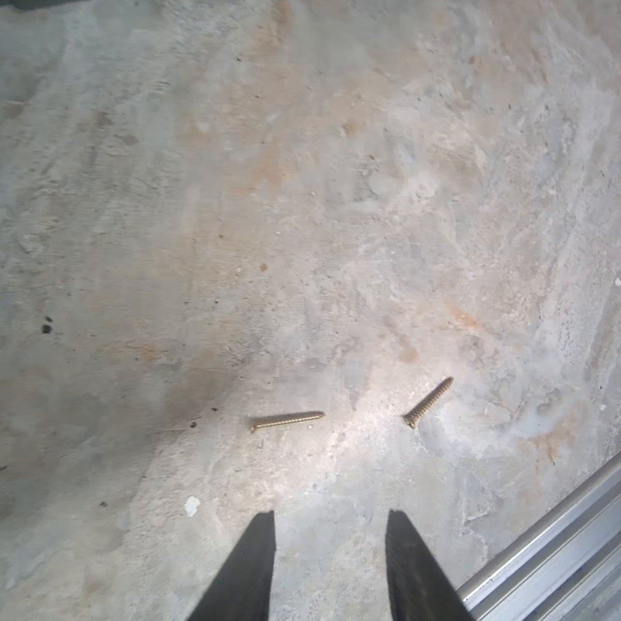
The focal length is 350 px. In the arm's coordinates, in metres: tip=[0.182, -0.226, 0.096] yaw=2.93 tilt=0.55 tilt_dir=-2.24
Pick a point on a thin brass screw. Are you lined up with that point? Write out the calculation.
Thin brass screw: at (283, 419)
Going straight down, the gripper lands at: (280, 439)
Error right in the image: about 0.002 m
Error up in the image: about 0.010 m
Image right, in the arm's axes = (cos(yaw), sin(yaw)) = (cos(2.93), sin(2.93)) = (-0.978, 0.210)
Image up, in the arm's axes = (-sin(yaw), cos(yaw)) = (-0.210, -0.978)
Move = error right * image right + error up * image up = 0.002 * (-0.978, 0.210) + 0.010 * (-0.210, -0.978) = (-0.004, -0.009) m
Goal = tip + move = (0.182, -0.226) + (-0.004, -0.009) = (0.178, -0.235) m
Length of the move = sqrt((-0.004)^2 + (-0.009)^2) = 0.010 m
Lined up (within 0.02 m)? 0.010 < 0.02, so yes
